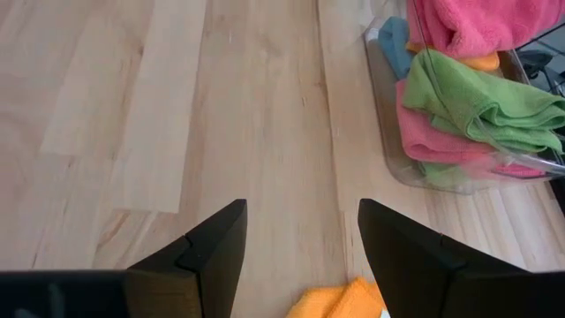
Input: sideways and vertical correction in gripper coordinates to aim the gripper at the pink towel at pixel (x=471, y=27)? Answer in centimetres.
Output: 18.1 centimetres right, 8.1 centimetres up.
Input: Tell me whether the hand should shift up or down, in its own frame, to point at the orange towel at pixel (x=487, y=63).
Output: Up.
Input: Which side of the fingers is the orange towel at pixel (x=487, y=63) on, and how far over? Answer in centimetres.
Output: 21.4 centimetres right.
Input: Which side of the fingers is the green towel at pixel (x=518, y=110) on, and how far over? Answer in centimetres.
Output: 22.8 centimetres right.
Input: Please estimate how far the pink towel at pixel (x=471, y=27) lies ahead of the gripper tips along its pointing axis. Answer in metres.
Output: 0.216 metres.
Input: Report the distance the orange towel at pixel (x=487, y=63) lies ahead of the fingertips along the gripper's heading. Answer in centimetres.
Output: 22.9 centimetres.
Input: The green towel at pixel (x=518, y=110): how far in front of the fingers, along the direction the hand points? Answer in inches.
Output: 7.3 inches.
